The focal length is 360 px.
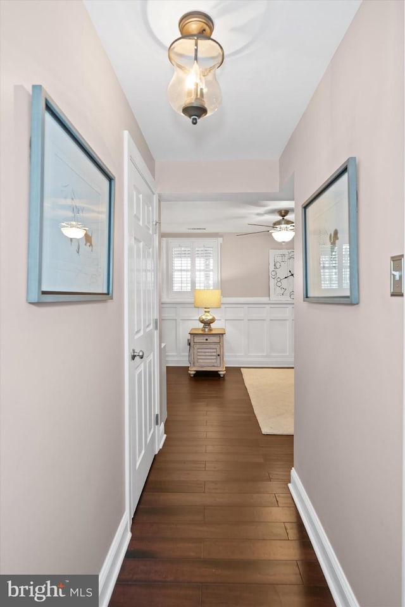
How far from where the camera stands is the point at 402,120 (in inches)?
41.0

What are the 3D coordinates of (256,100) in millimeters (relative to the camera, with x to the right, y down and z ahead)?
(307, -1152, 2033)

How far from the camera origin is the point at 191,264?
20.9 feet

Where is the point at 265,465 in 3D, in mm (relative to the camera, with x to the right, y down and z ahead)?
(481, 1241, 2736)

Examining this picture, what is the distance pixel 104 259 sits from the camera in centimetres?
154

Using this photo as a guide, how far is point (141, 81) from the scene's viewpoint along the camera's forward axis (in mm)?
1834

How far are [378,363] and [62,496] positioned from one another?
1126 millimetres

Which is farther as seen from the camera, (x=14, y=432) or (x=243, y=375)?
(x=243, y=375)

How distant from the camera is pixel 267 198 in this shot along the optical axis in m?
3.15

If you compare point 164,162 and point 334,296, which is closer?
point 334,296

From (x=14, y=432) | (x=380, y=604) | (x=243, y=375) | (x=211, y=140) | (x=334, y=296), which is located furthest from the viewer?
(x=243, y=375)

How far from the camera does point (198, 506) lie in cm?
222

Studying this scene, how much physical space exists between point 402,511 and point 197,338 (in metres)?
4.56

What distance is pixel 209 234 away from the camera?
250 inches

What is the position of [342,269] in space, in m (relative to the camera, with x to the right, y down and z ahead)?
(0.59, -0.14, 1.51)

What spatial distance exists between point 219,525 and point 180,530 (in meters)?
0.23

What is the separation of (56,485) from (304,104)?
2.23 m

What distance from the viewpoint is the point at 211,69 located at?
49.1 inches

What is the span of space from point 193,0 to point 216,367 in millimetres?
4777

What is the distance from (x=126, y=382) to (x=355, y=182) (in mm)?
1464

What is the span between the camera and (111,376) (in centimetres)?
172

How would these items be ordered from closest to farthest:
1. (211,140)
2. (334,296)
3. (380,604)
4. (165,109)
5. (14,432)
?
(14,432)
(380,604)
(334,296)
(165,109)
(211,140)

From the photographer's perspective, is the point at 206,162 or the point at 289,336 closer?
the point at 206,162
